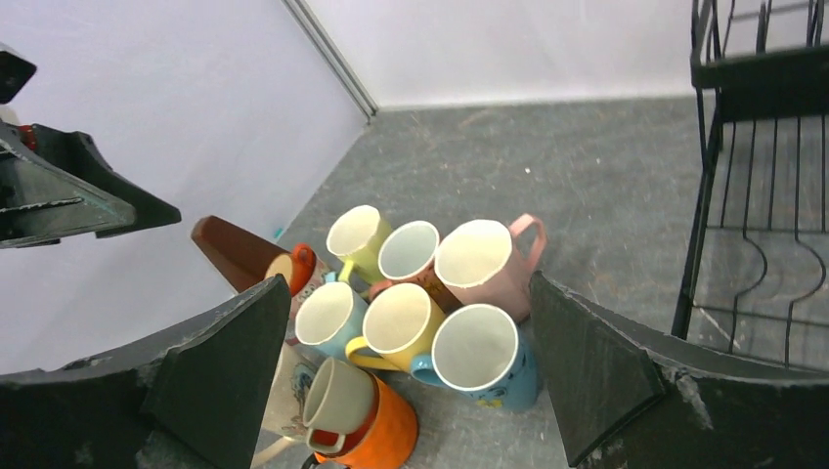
<question>how far forward along the gripper's axis is the blue cup at (482, 361) relative to the finger tips
Answer in cm.</question>
<answer>8 cm.</answer>
<question>Where's the orange mug at (384, 449) relative to the claw, left or right?</question>
<answer>Left.</answer>
<question>Before grasping the blue cup at (482, 361), does the gripper need to go left? Answer yes or no.</question>
<answer>No.</answer>
<question>Tell me how far into the scene the orange mug at (384, 449) sits, measured from the camera. Answer in cm.</question>
<answer>41 cm.</answer>
